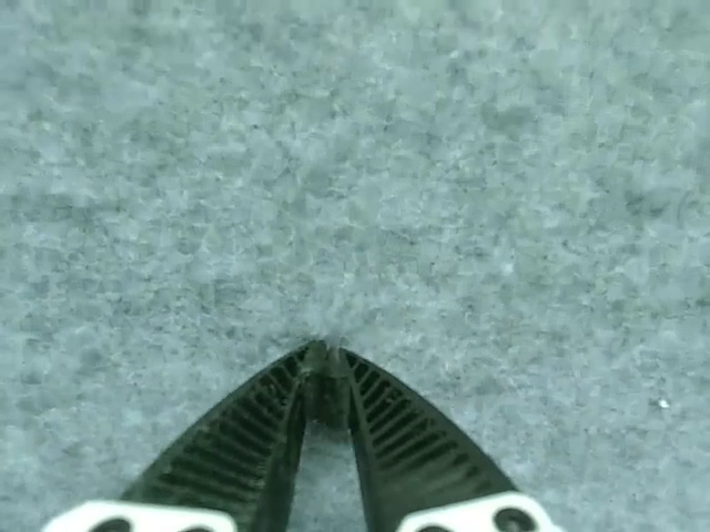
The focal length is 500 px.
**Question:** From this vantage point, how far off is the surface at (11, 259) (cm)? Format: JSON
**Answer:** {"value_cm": 11.8}

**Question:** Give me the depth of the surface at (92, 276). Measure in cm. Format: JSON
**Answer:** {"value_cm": 11.9}

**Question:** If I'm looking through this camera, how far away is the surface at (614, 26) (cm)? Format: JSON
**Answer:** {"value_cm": 12.0}

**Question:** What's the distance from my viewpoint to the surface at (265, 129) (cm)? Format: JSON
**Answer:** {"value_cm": 11.8}

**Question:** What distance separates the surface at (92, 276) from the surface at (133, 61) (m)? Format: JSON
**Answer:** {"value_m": 0.051}

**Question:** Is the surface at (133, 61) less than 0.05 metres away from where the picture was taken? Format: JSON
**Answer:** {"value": false}

